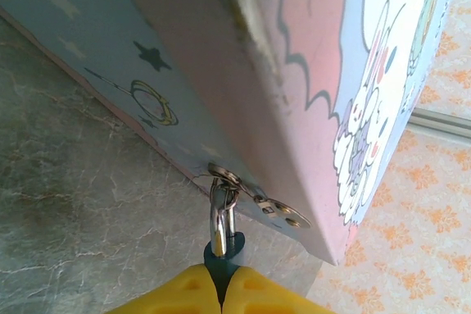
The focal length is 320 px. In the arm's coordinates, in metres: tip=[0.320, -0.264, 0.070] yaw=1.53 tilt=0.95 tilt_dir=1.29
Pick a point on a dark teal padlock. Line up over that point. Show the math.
Dark teal padlock: at (223, 259)
Spot straight below the gripper: (97, 207)
Gap right in the image: about 0.005 m
Gap up in the image: about 0.007 m (as if seen from straight overhead; perspective puts the point's pixel below the landing spot)
Image right, in the arm's axes = (cos(yaw), sin(yaw)) = (cos(1.53), sin(1.53)) = (0.041, 0.999)
Image up, in the arm's axes = (-sin(yaw), cos(yaw)) = (-0.999, 0.041)
Move = gap right * image right + gap up * image up = 0.005 * (0.041, 0.999) + 0.007 * (-0.999, 0.041) = (-0.007, 0.005) m
New position = tip + move = (0.320, -0.264) + (-0.007, 0.005) = (0.313, -0.259) m
Length of the move = sqrt((-0.007)^2 + 0.005^2) = 0.009 m
Lined up to begin with (within 0.02 m)? 0.009 < 0.02, so yes
